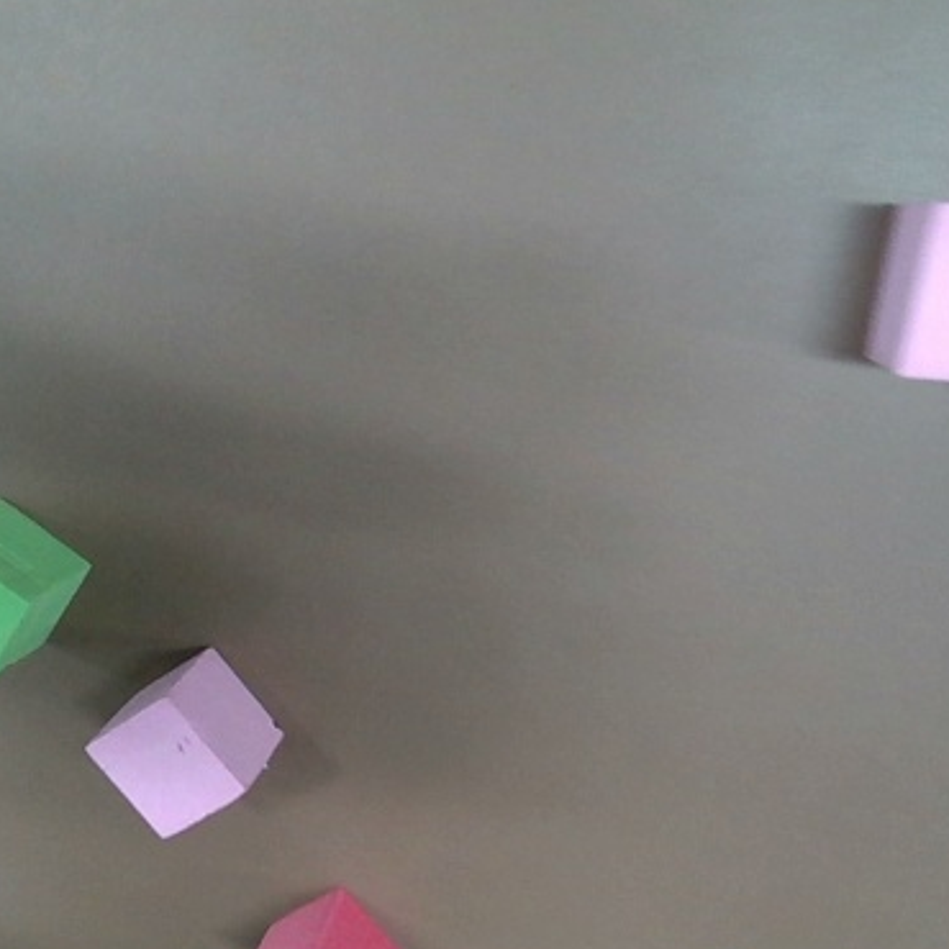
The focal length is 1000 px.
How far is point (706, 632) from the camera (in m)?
0.484
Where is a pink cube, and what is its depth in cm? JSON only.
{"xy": [188, 747], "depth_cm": 48.2}
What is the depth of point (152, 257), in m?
0.463
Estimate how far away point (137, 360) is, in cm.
48.3
